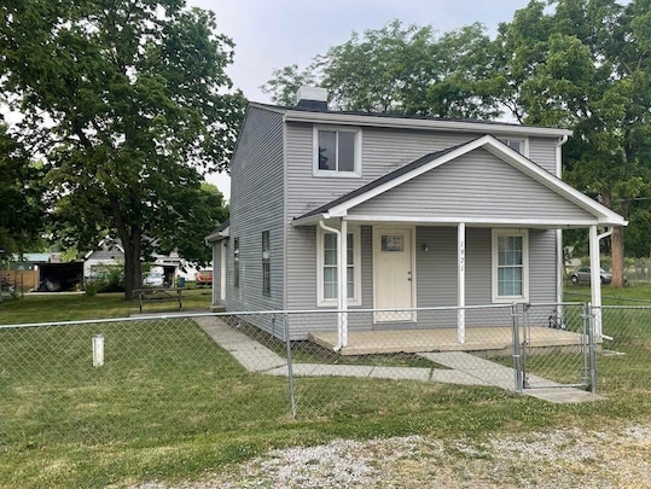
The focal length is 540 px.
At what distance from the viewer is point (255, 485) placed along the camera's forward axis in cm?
382

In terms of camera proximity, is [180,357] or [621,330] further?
[621,330]

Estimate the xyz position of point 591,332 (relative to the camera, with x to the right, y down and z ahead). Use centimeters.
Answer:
(297, 98, 614)

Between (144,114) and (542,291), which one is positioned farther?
(144,114)

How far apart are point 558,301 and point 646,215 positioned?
58.8 feet

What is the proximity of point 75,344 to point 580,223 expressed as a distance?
10399 millimetres

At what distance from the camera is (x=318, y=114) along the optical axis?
36.0 feet

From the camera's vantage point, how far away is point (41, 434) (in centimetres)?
517

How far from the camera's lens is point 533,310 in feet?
40.4

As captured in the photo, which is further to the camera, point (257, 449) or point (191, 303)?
point (191, 303)

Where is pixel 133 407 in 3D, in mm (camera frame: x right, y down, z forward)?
(-2159, 1830, 6118)

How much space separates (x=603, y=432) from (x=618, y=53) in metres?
29.6

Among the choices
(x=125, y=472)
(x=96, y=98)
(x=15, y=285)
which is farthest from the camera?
(x=15, y=285)

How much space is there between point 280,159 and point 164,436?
24.0 feet

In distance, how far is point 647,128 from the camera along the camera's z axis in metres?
26.3

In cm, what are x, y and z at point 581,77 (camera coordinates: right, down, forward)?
(1258, -820, 2684)

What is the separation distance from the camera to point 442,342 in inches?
389

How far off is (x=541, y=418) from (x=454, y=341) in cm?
455

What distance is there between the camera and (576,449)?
461cm

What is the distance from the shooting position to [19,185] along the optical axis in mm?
24238

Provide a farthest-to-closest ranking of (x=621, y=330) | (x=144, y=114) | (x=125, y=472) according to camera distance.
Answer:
(x=144, y=114) > (x=621, y=330) > (x=125, y=472)

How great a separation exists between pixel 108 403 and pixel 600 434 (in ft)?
17.0

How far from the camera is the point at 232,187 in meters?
17.4
